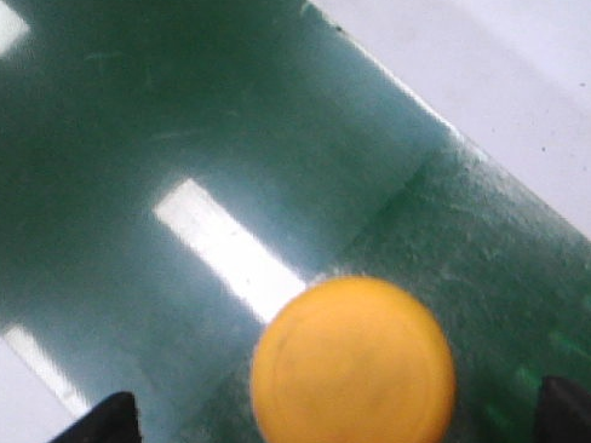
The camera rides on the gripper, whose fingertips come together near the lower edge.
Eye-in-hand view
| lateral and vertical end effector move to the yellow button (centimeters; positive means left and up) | [-0.1, 0.9] |
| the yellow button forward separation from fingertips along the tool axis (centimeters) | 0.9 |
